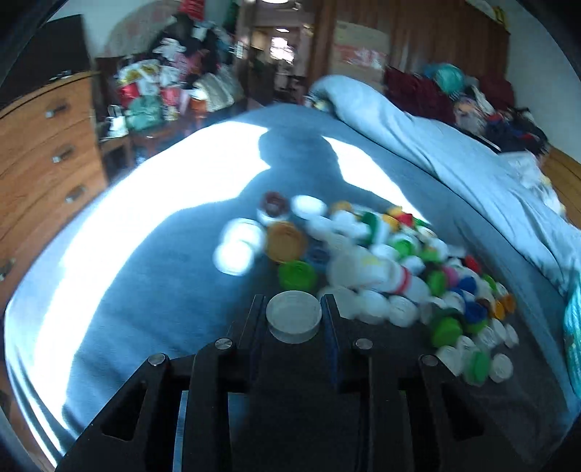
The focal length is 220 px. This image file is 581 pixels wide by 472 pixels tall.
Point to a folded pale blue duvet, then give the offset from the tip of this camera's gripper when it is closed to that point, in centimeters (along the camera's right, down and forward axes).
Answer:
(454,153), offset (65.2, -40.8, 52.7)

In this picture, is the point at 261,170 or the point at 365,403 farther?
the point at 261,170

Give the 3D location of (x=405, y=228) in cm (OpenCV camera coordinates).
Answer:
(15.9, -2.4, 28.0)

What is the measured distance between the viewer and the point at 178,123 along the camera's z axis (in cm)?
101.4

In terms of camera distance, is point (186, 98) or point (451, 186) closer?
point (451, 186)

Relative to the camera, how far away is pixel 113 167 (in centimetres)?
77.1

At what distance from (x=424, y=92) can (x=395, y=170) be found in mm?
1231

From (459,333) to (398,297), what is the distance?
0.070m

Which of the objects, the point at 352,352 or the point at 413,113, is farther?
the point at 413,113

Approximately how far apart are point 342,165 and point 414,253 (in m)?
0.295

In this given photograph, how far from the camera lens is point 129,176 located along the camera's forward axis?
0.312m

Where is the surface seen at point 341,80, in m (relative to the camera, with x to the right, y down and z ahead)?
(0.237, -0.788, 0.825)

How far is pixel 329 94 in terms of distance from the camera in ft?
2.797

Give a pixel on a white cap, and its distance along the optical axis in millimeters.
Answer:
(294, 314), 112 millimeters

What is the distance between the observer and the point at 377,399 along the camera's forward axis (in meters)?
0.051

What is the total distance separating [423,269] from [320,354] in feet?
0.491

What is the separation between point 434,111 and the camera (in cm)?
108.9

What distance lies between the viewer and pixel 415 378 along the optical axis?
6.0 cm

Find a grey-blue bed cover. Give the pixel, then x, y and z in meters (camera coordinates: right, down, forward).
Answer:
(163, 276), at (-0.117, 0.028, 0.180)

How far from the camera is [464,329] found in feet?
0.530
